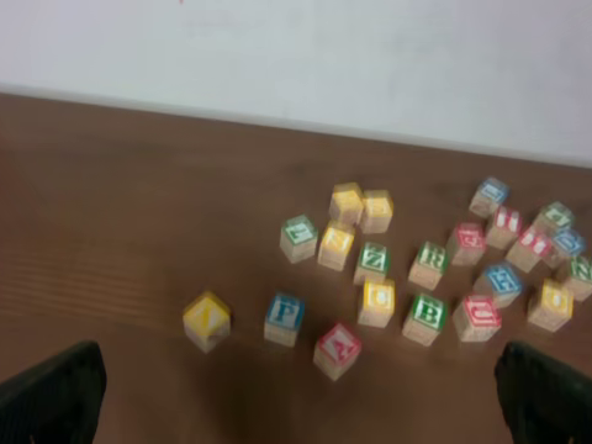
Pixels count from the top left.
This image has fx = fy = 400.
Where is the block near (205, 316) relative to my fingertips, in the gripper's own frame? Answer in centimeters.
It's 8.1 cm left, 15.9 cm down and 21.1 cm forward.
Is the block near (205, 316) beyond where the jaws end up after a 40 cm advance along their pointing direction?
nope
